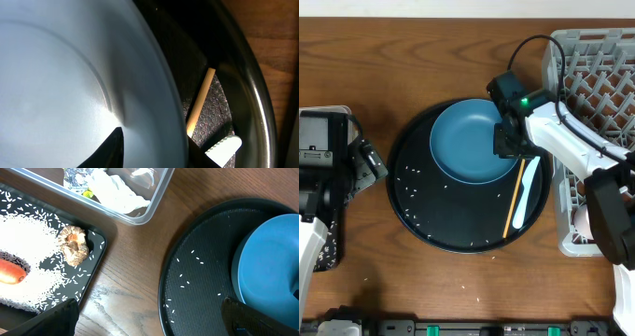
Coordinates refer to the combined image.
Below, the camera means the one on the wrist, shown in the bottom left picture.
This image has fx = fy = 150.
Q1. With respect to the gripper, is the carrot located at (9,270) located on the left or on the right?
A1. left

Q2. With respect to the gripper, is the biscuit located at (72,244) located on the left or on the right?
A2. left

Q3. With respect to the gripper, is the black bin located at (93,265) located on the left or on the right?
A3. left

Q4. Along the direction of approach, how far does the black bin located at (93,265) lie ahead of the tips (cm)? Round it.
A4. 15 centimetres

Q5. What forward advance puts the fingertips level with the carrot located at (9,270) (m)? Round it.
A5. 0.12 metres

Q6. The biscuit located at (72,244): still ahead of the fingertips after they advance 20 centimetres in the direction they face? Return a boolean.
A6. false

